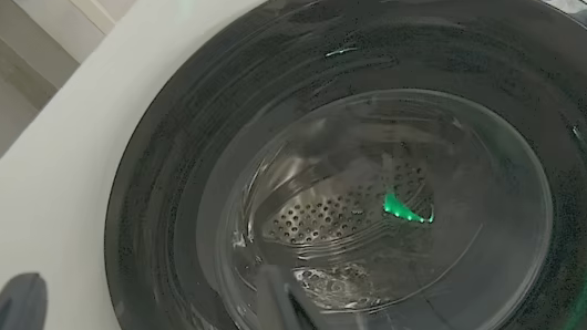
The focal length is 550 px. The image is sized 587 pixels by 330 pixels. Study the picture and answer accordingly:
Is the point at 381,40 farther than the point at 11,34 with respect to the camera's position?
No

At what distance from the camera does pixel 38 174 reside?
0.422 meters

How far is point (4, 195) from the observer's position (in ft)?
1.393

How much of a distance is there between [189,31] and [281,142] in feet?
0.377

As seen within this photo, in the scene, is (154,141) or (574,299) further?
(574,299)

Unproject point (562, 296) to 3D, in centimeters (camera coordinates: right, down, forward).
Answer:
(22.1, 11.1, 51.6)

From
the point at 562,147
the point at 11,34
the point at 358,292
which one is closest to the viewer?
the point at 562,147

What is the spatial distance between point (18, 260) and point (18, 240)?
0.021m

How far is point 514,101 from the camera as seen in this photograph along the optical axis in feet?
1.464

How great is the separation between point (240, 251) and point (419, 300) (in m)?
0.185

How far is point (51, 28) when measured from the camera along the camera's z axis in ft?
3.257

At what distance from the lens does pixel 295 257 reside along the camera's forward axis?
536 mm

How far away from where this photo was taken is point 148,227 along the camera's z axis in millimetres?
433

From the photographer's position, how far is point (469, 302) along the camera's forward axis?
561mm

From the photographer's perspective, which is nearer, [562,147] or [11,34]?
[562,147]

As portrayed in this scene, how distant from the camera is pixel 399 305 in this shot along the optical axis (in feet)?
1.884

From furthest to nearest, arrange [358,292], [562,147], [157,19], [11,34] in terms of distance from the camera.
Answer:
[11,34]
[358,292]
[562,147]
[157,19]

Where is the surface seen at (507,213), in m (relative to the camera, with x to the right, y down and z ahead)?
(0.178, 0.042, 0.519)

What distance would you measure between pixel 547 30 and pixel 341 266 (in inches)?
10.38

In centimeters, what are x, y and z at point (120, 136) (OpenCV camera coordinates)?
(-13.5, -2.3, 41.9)

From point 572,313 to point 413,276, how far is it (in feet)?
0.419

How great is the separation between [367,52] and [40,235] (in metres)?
0.302

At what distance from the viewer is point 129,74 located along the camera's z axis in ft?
1.312
